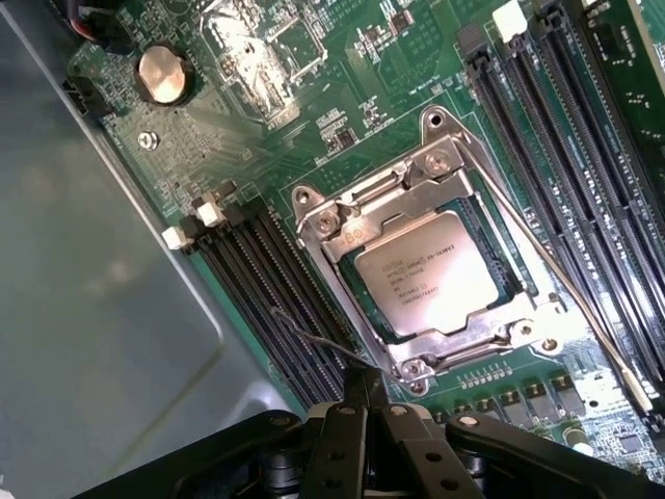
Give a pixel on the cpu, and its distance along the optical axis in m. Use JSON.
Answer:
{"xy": [428, 273], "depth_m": 0.150}

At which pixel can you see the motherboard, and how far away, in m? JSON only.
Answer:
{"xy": [208, 147], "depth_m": 0.164}

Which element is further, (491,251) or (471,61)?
(491,251)

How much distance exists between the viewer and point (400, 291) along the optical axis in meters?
0.155

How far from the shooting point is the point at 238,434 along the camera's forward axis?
95 mm

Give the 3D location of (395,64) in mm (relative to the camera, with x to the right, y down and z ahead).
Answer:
(21, -63, 136)

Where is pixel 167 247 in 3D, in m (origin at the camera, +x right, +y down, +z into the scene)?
(-0.072, -0.003, 0.178)

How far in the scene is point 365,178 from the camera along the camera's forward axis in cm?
14.9

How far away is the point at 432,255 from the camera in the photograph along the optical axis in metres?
0.147

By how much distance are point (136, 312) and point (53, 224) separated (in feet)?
0.136

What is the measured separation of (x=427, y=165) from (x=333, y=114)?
0.128 feet

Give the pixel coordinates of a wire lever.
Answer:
(540, 248)

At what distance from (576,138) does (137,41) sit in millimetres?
161

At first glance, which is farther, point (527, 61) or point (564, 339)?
point (564, 339)

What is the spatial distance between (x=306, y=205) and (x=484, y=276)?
0.072 m

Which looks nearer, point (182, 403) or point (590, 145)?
point (590, 145)

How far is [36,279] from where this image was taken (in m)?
0.126

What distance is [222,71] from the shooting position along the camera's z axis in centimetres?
15.2

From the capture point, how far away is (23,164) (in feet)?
0.454

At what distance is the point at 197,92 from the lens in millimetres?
157
